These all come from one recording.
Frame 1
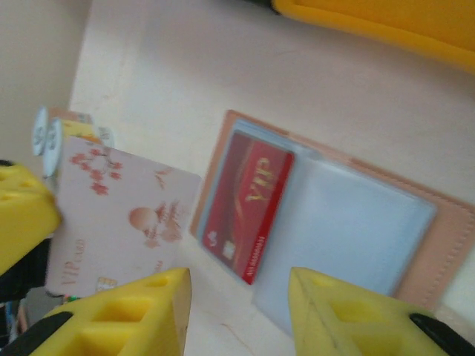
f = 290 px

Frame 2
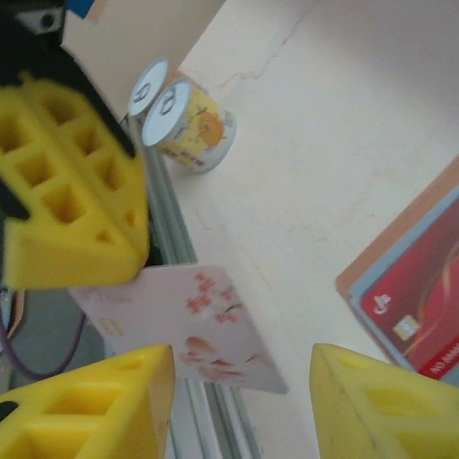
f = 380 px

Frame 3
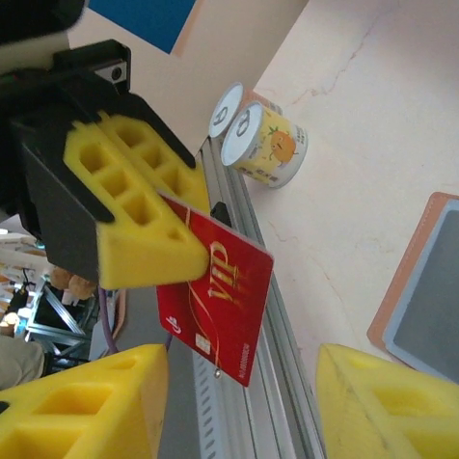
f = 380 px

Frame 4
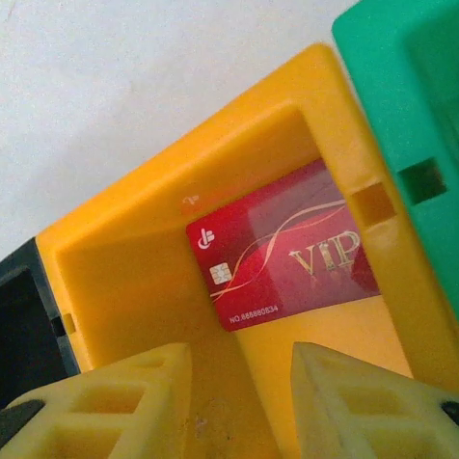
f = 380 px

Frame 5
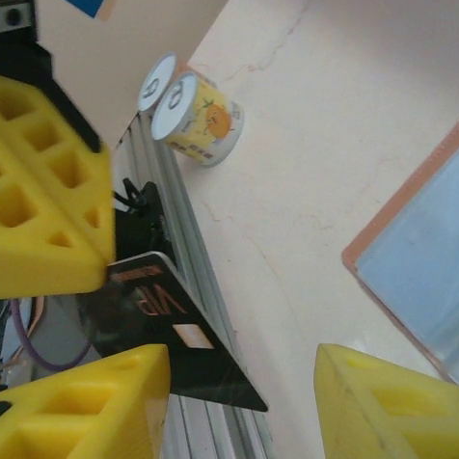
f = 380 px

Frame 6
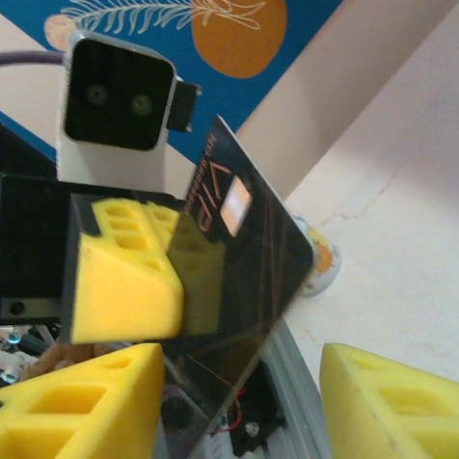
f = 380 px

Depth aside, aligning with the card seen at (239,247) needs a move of 0 centimeters left and 3 centimeters up.
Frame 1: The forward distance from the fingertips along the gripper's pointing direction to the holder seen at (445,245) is 2 centimeters.
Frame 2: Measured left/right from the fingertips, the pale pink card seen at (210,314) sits 1 centimeter left.
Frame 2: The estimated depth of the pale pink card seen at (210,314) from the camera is 12 centimeters.
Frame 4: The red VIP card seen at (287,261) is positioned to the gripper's right.
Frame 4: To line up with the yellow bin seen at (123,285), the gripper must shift left.
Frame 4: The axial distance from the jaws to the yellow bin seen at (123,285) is 5 centimeters.
